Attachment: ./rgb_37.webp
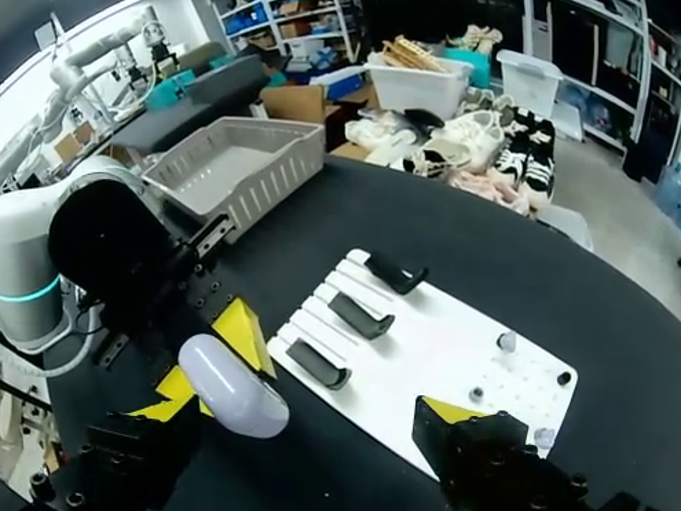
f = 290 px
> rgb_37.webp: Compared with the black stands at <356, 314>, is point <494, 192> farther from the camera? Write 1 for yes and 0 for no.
1
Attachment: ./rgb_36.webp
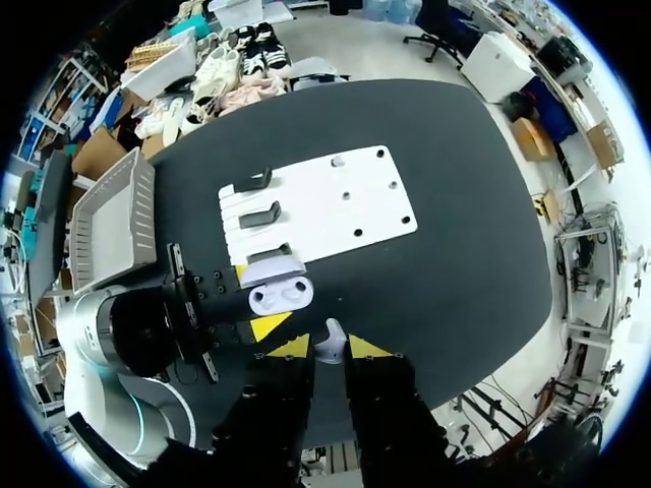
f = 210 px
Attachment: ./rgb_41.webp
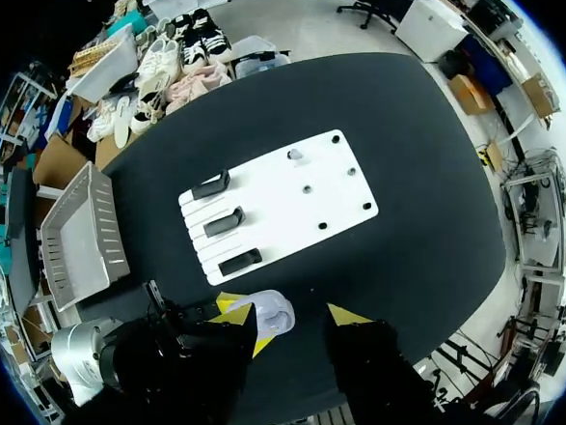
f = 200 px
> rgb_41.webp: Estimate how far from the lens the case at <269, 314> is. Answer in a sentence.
In camera coordinates, the case at <269, 314> has a depth of 13.9 centimeters.
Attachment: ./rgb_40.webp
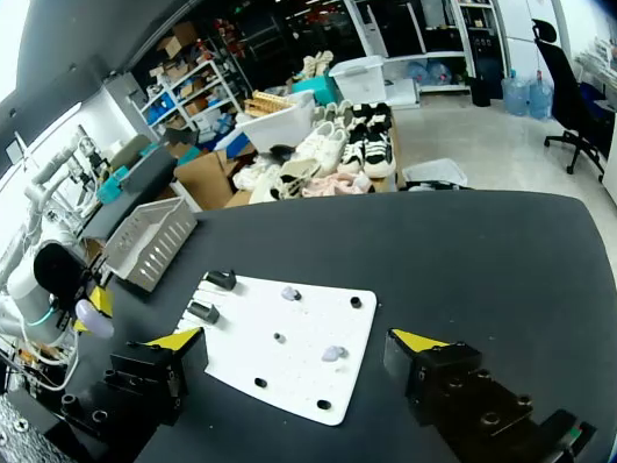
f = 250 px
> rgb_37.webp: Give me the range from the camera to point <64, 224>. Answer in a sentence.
The depth of point <64, 224> is 10.7 centimeters.
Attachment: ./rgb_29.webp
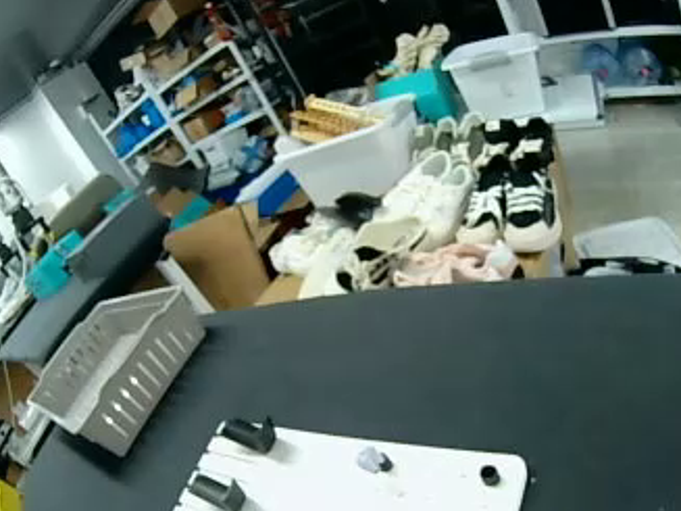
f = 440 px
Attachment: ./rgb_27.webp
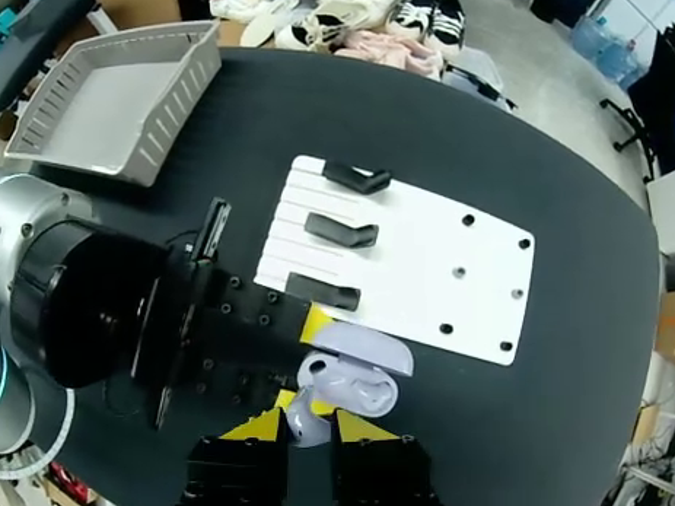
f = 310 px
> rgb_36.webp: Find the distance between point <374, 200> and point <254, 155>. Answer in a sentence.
The real-world distance between point <374, 200> and point <254, 155> is approximately 22.3 centimeters.
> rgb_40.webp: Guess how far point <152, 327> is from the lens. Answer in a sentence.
The z-distance from the camera to point <152, 327> is 38.0 centimeters.
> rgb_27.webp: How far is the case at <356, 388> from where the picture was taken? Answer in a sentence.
The distance between the lens and the case at <356, 388> is 13.5 centimeters.
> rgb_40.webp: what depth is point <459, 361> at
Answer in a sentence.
From where the picture was taken, point <459, 361> is about 5.8 centimeters away.
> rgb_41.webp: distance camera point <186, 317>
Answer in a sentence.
Measured from the camera, point <186, 317> is 14.9 centimeters away.
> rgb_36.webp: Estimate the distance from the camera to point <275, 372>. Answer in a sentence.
From the lens, point <275, 372> is about 7.7 centimeters away.
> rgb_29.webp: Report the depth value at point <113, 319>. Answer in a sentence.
The scene depth at point <113, 319> is 76.7 centimeters.
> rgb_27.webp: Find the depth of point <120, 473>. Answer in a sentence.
The estimated depth of point <120, 473> from the camera is 25.0 centimeters.
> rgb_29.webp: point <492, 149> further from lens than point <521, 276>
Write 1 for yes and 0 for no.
1
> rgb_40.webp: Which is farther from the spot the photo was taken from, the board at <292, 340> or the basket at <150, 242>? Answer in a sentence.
Given the board at <292, 340> and the basket at <150, 242>, the farther one from the lens is the basket.
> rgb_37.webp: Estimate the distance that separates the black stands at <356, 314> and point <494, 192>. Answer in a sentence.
The estimated distance from point <494, 192> to the black stands at <356, 314> is 55.4 centimeters.
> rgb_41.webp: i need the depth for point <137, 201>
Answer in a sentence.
Measured from the camera, point <137, 201> is 32.5 centimeters away.
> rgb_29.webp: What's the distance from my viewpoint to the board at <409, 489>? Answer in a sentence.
From the lens, the board at <409, 489> is about 26.1 centimeters away.
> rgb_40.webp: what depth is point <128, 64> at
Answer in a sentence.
From where the picture was taken, point <128, 64> is about 297.1 centimeters away.
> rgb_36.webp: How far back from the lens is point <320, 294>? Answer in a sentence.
Measured from the camera, point <320, 294> is 32.0 centimeters away.
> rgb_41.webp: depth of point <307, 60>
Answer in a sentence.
The distance between the lens and point <307, 60> is 35.2 centimeters.
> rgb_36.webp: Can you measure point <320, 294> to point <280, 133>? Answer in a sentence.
The distance from point <320, 294> to point <280, 133> is 29.1 centimeters.
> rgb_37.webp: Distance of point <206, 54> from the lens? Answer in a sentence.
Point <206, 54> lies at roughly 257.1 centimeters from the camera.
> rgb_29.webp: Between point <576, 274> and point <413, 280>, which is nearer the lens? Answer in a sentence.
Between point <413, 280> and point <576, 274>, the lens is nearest to point <413, 280>.
